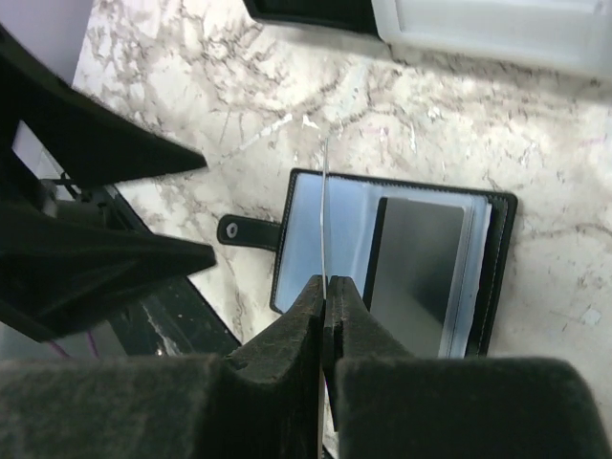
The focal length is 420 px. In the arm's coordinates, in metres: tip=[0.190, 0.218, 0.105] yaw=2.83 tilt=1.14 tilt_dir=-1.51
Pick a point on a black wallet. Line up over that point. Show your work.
Black wallet: pixel (419, 234)
Where the gripper would land: (435, 283)
Offset right in the image ≈ -0.008 m
Offset up in the image ≈ 0.026 m
Image right, in the arm's axes = (cos(yaw), sin(yaw)) = (cos(2.83), sin(2.83)) = (-0.952, 0.307)
Image up, in the arm's axes = (-sin(yaw), cos(yaw)) = (-0.307, -0.952)
Move = offset right × image right + offset up × image up = -0.008 × (-0.952, 0.307) + 0.026 × (-0.307, -0.952) = (0.000, -0.027) m
Target = tip + move = (0.190, 0.218) + (0.000, -0.027) = (0.190, 0.191) m
Length of the move = √(0.000² + (-0.027)²) = 0.027 m
Lined up already (within 0.02 m)? 0.027 ≥ 0.02, so no
